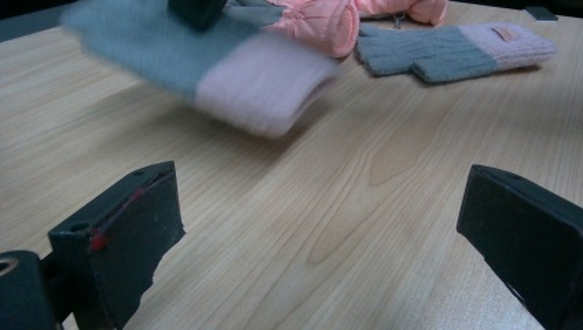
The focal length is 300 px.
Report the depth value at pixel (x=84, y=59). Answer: Close to 31.5cm.
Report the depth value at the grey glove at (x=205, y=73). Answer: Close to 16.7cm.
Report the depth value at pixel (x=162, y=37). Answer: Close to 17.5cm.
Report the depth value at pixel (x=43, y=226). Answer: Close to 15.6cm.
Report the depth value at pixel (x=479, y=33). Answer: Close to 27.4cm.
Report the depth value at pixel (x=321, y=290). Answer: Close to 12.5cm.
